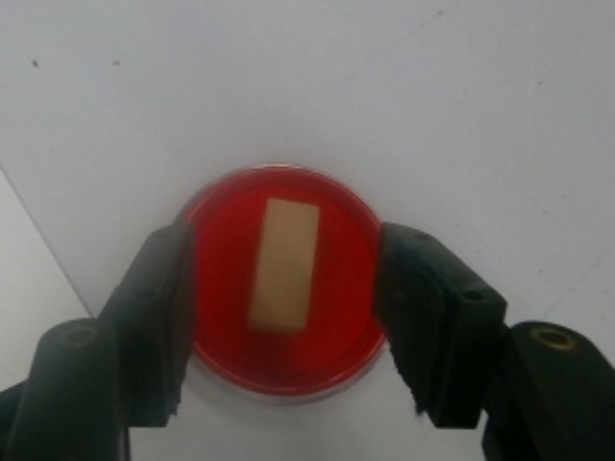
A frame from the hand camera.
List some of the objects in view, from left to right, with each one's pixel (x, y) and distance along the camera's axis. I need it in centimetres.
1. beige rectangular block: [289, 232], 12.7 cm
2. red round lid: [342, 335], 14.6 cm

